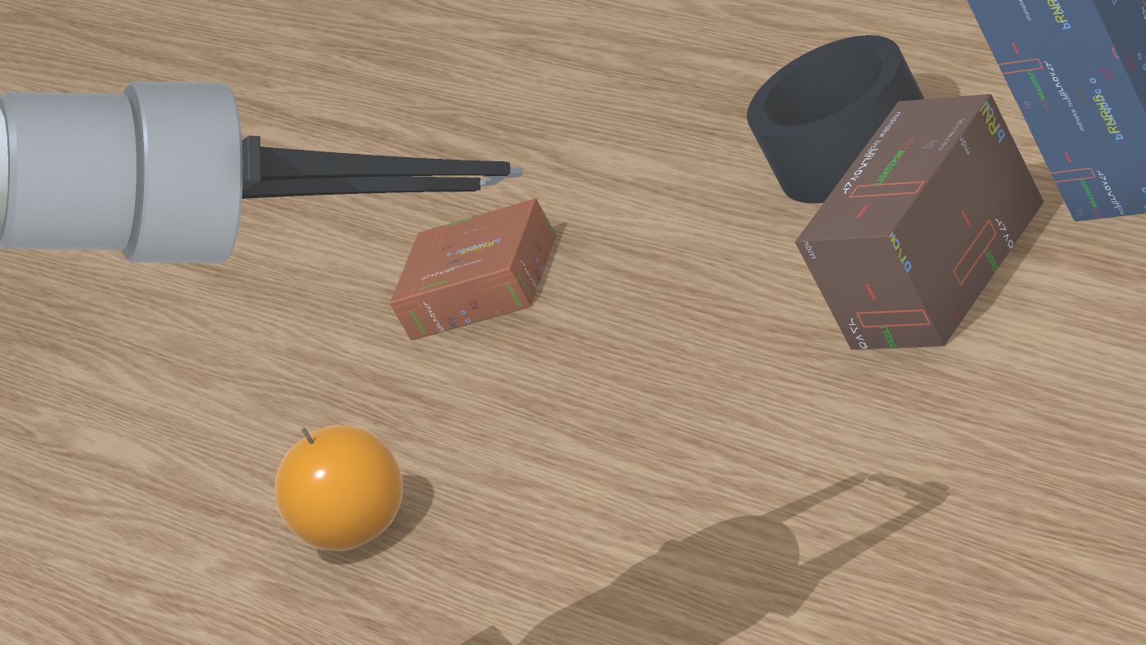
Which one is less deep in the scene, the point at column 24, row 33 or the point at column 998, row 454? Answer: The point at column 998, row 454
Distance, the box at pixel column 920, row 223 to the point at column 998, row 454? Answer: Around 0.16 metres
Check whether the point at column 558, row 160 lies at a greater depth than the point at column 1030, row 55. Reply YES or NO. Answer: YES
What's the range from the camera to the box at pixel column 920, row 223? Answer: Around 2.44 metres
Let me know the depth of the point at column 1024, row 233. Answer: Around 2.51 metres
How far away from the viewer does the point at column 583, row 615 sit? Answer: Around 2.40 metres
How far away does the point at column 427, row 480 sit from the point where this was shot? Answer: Around 2.59 metres
